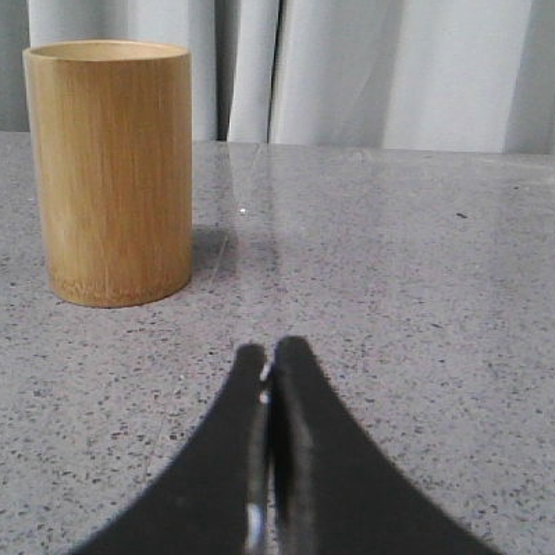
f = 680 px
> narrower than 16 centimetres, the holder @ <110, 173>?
yep
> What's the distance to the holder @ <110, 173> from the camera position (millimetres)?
approx. 334 millimetres
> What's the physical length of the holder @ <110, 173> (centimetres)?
approx. 14.9 centimetres
